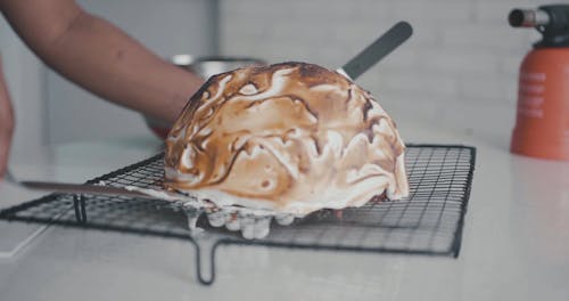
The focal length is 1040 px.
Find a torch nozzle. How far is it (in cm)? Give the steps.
Location: (528, 17)
Opposite edges: (508, 18), (549, 17)
Apparent size = √((549 - 508)² + (18 - 17)²) = 41 px
Physical size ≈ 4.6 cm
Distance from the camera = focal length × physical size / apparent size = 1040 × 4.6 / 41 = 116.7 cm
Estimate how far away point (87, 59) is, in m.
1.162
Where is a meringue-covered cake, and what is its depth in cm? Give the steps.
Location: (285, 143)
Opposite edges: (168, 136), (403, 147)
Apparent size = √((403 - 168)² + (147 - 136)²) = 235 px
Physical size ≈ 19.4 cm
Distance from the camera = focal length × physical size / apparent size = 1040 × 19.4 / 235 = 85.9 cm
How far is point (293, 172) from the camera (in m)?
0.842
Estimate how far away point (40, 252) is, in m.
0.842
